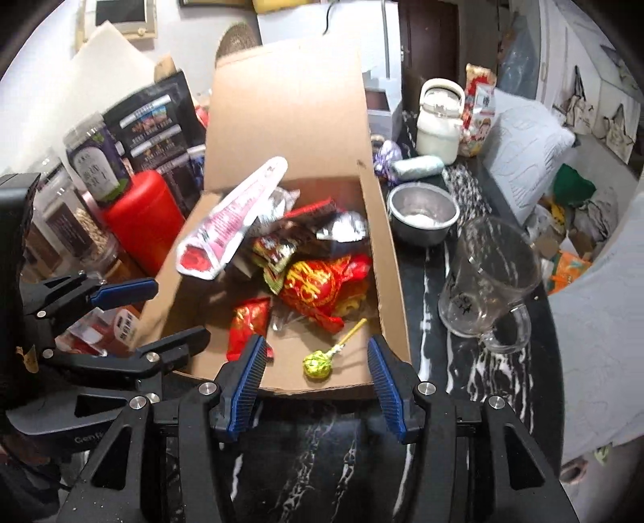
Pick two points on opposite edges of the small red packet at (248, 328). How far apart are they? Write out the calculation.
True size ~ 3.9 cm
Endpoints: (230, 326), (266, 331)
Size in pixels = sqrt((266 - 230)**2 + (331 - 326)**2) = 36 px
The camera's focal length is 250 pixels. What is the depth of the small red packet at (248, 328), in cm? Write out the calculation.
Distance = focal length * true size / size in pixels = 250 * 3.9 / 36 = 27.1 cm
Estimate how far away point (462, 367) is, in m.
0.22
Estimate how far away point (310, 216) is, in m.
0.23
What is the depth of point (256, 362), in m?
0.10
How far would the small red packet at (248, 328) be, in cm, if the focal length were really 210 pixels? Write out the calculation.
Distance = focal length * true size / size in pixels = 210 * 3.9 / 36 = 22.8 cm
